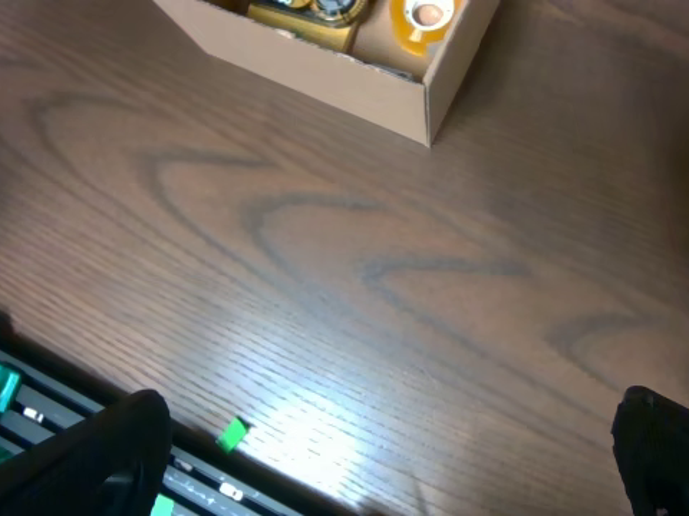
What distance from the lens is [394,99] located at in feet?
0.883

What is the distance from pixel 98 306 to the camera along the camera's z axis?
0.369m

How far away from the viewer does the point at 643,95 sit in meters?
0.303

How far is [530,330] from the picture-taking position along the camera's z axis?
30.5 centimetres

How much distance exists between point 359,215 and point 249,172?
9.0 centimetres

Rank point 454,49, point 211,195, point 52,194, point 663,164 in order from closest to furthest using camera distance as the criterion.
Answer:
1. point 454,49
2. point 663,164
3. point 211,195
4. point 52,194

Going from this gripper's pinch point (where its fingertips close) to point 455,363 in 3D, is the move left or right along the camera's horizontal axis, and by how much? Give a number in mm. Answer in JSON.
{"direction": "right", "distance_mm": 68}

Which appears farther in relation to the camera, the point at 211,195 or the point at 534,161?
the point at 211,195

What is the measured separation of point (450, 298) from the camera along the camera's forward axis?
317mm

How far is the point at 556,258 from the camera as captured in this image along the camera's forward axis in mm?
306

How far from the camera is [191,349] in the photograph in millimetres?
351

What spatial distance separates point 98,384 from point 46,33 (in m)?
0.288

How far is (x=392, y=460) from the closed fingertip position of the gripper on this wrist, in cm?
24.5

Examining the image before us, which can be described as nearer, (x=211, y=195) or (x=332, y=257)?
(x=332, y=257)

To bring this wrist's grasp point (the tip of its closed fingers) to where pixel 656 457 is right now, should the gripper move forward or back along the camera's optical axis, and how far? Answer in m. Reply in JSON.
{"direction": "back", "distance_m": 0.021}

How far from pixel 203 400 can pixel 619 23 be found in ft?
1.317

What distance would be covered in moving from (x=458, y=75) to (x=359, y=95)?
0.069m

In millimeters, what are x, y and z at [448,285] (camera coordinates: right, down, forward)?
(73, 19, 318)

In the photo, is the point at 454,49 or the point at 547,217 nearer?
the point at 454,49

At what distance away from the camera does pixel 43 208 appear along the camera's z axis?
0.385m

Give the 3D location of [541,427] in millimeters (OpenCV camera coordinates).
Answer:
(131, 113, 298)

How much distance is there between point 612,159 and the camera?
30.4 cm

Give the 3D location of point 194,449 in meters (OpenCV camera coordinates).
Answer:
(-0.106, 0.136, 0.341)

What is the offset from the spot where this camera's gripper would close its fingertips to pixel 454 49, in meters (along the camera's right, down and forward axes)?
(0.052, -0.149, 0.155)

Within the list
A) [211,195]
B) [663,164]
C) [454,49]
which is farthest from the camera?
[211,195]

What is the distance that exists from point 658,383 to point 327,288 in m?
0.229

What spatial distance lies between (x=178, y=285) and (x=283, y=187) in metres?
0.107
